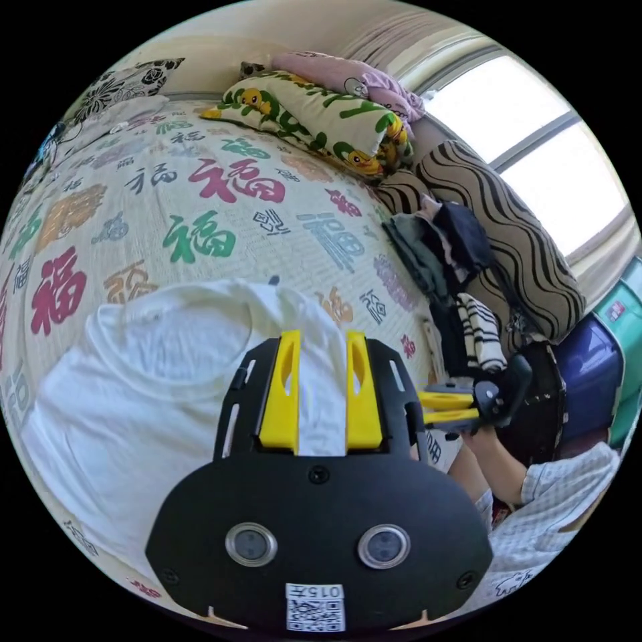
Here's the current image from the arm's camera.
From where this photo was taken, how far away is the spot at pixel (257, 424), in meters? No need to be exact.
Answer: Around 0.06 m.
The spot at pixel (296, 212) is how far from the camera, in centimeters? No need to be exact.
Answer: About 39 cm from the camera.
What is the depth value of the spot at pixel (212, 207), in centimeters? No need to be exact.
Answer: Estimated at 27 cm.
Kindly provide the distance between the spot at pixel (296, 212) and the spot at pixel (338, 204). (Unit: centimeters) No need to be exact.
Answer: It's about 21 cm.
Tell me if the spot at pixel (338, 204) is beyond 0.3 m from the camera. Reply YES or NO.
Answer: YES.
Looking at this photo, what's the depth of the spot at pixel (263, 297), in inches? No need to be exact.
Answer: 11 in from the camera.
